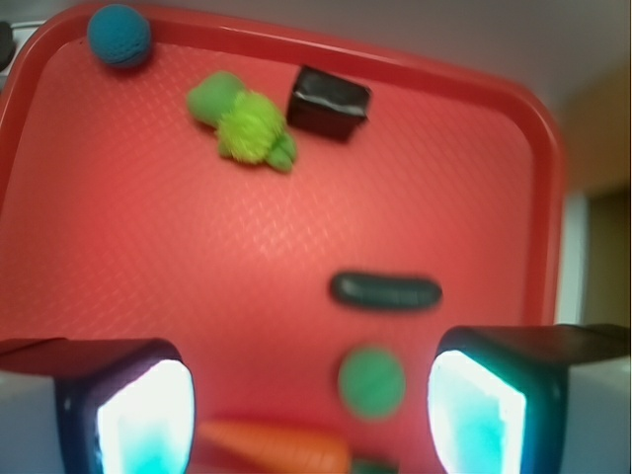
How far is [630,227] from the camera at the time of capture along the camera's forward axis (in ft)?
0.72

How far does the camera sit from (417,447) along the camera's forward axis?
220 mm

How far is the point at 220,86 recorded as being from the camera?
204 mm

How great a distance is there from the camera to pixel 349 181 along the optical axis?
9.30 inches

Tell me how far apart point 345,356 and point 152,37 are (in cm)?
27.3

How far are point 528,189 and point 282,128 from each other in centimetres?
19.8

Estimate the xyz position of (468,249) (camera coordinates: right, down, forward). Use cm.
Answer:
(12.5, 0.6, 23.8)

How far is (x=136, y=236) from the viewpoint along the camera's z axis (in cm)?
22.0

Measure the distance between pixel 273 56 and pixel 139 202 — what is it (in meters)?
0.14

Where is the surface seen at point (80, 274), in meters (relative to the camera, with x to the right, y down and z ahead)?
(-0.150, 0.022, 0.215)

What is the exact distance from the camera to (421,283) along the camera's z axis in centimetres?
21.3

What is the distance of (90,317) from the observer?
21.2cm

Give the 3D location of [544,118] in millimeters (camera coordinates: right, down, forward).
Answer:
(194, -98, 242)

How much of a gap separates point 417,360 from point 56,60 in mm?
349

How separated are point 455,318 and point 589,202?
0.15 m

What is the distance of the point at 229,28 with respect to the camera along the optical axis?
0.23 meters

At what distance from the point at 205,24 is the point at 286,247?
0.565ft

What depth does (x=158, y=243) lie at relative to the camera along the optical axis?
22.1 centimetres
